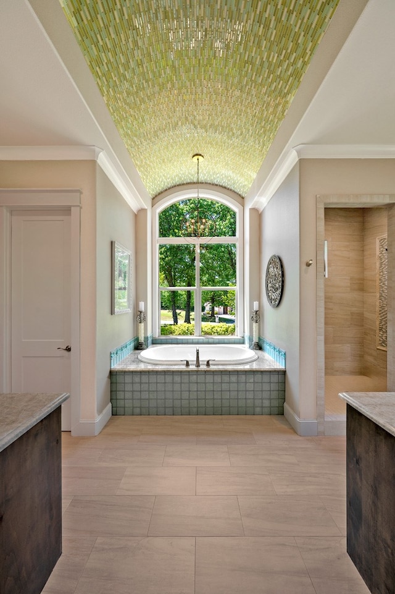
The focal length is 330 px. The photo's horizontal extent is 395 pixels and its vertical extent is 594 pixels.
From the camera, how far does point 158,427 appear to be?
321 centimetres

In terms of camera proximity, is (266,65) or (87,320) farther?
(87,320)

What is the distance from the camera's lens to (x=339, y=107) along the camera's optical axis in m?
2.33

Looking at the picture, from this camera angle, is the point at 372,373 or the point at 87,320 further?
the point at 372,373

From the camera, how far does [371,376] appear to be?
4500 mm

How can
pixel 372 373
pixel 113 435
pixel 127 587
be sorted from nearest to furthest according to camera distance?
pixel 127 587
pixel 113 435
pixel 372 373

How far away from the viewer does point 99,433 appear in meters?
3.09

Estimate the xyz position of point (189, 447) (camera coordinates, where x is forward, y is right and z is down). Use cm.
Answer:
(280, -7, 128)

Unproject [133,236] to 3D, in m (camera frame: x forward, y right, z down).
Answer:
(4.84, -0.95, -0.89)

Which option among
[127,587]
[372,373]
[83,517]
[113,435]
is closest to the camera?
[127,587]

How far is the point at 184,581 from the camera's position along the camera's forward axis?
1482 millimetres

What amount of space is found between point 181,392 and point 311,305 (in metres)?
1.63

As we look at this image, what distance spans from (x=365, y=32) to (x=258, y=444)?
9.48 feet

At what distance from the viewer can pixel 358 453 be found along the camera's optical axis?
151cm

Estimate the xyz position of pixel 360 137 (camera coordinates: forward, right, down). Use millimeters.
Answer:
(2785, 1381, -1347)

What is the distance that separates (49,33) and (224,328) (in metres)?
4.41

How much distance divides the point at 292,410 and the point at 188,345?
224 centimetres

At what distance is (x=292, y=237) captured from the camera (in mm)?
3271

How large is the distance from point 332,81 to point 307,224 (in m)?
1.23

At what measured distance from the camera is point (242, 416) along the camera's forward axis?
349cm

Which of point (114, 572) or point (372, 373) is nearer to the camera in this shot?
point (114, 572)

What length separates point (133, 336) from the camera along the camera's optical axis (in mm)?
4762

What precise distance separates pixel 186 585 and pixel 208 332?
4.11 meters
